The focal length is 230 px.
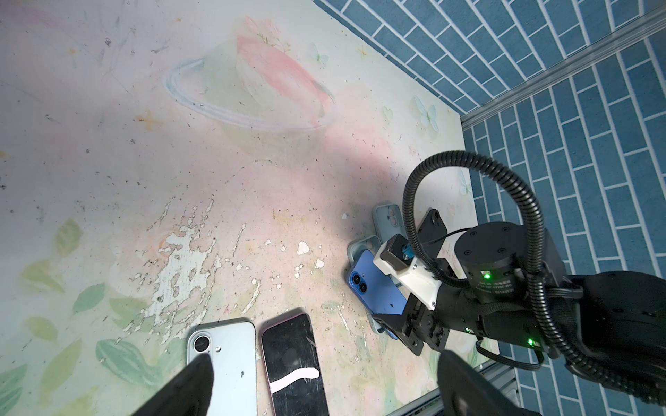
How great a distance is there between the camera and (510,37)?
1.819ft

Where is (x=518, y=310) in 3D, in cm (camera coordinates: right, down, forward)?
(17.5, 6.9, 20.9)

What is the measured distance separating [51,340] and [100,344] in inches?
1.23

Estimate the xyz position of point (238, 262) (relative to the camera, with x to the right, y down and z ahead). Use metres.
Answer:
(-0.105, 0.040, 0.287)

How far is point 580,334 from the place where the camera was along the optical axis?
0.18 m

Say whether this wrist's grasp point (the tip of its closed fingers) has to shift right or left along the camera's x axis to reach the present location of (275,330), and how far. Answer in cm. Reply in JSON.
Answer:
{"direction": "left", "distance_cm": 5.8}

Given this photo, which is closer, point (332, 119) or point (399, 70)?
point (332, 119)

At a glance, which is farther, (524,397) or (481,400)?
(524,397)

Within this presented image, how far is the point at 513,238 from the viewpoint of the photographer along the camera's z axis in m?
0.19

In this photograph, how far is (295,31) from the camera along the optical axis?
41.8 centimetres

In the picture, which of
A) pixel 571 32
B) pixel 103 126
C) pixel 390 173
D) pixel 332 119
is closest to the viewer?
pixel 103 126

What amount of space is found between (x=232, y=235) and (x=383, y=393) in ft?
1.10

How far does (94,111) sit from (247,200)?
0.17 meters

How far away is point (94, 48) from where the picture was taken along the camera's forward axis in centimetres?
24.5

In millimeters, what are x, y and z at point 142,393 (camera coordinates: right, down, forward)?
(-169, 144, 216)

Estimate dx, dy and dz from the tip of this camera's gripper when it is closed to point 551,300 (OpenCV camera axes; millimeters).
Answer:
(183, 3, 92)

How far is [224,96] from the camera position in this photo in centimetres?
31.7

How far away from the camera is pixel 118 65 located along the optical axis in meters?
0.25

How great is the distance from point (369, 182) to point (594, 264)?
23.95 inches

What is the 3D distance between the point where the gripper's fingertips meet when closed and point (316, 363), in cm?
25.0

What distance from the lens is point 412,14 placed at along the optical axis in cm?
49.2

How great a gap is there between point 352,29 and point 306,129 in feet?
1.00

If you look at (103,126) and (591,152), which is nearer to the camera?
(103,126)

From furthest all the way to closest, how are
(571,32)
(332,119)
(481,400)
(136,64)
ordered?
(571,32), (332,119), (136,64), (481,400)

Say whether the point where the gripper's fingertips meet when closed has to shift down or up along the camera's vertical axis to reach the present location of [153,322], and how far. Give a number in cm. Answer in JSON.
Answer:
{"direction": "down", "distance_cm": 3.7}

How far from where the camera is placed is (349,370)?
35.2cm

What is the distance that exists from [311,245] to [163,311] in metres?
0.19
